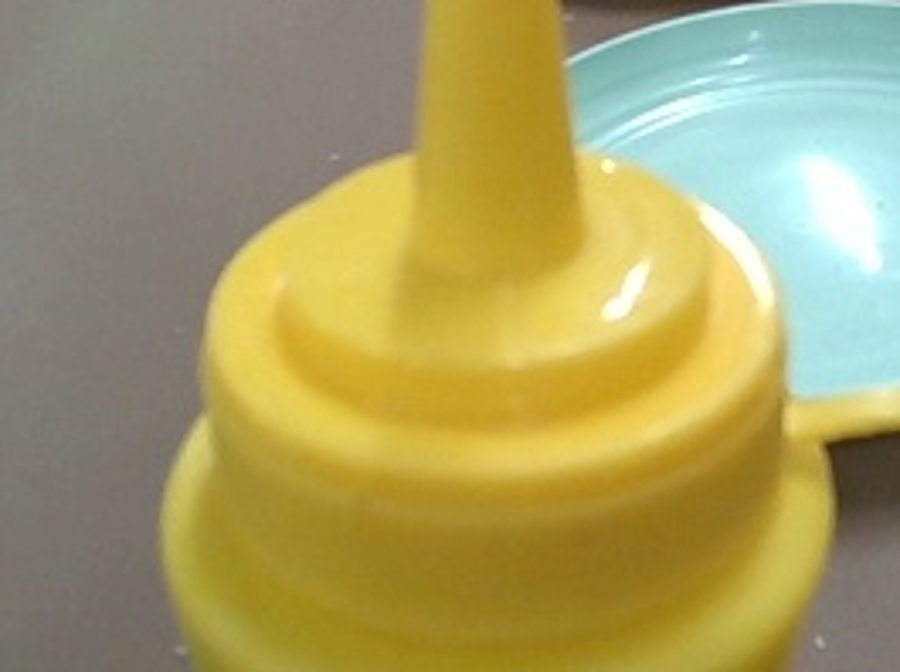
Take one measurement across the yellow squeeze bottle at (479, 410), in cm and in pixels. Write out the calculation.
Actual span ≈ 4.3 cm
Edge pixels: (205, 346), (830, 492)
Apparent span = √((830 − 205)² + (492 − 346)²) = 642 px
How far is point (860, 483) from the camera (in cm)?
29.5
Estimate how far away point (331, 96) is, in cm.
49.0
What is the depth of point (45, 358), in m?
0.375
